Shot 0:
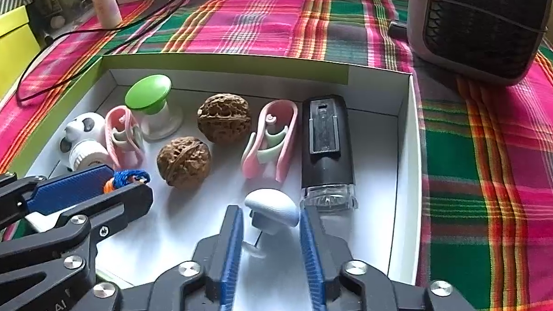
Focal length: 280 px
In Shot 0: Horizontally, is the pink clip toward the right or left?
left
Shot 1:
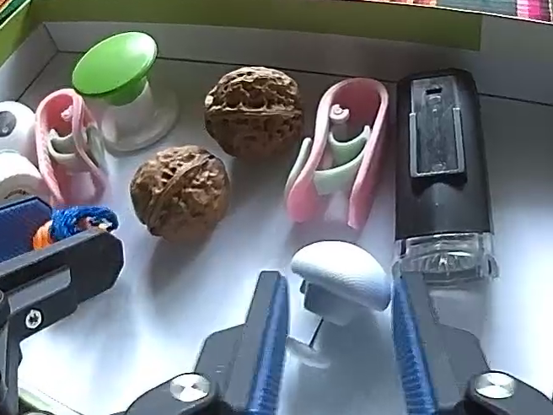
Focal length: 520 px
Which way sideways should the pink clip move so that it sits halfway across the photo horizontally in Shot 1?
right
